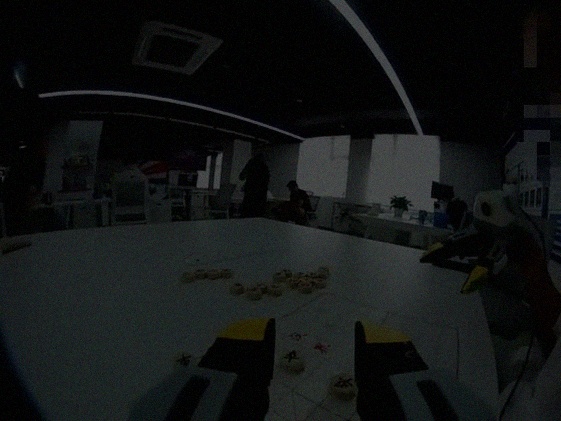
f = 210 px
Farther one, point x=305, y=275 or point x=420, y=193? Point x=420, y=193 is the more distant one.
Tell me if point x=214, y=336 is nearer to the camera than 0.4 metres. Yes
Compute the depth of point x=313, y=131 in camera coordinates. It's 5.536 metres away.
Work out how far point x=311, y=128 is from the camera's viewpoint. Approximately 5.357 metres.
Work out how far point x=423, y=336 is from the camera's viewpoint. 0.205 metres from the camera.
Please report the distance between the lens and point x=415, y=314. I'd estimate 0.265 metres.
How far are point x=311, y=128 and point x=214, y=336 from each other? It comes to 5.720 metres.
